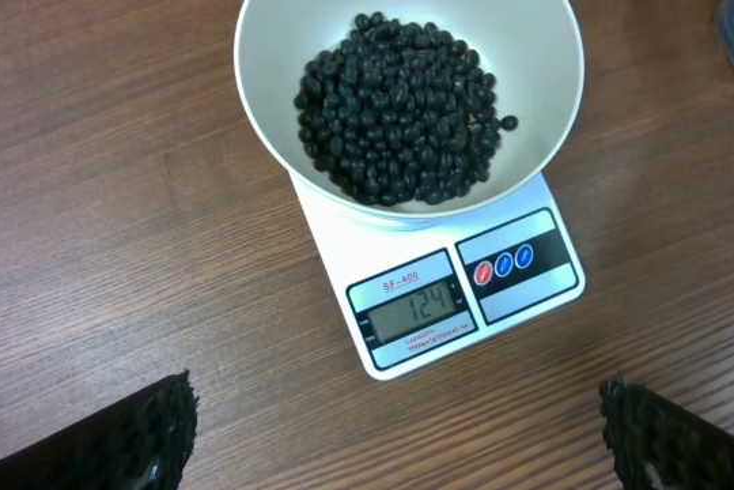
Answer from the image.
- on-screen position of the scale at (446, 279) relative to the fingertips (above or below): above
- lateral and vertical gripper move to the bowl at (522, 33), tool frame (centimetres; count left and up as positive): [-6.4, 7.1]
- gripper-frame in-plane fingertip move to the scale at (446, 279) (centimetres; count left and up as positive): [-2.2, -6.7]
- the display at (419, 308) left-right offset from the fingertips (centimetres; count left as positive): -0.5
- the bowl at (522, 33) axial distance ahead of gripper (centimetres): 20.8
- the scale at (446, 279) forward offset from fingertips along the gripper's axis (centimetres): 16.7
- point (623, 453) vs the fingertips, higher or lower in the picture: lower
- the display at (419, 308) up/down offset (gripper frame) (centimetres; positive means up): -8.1
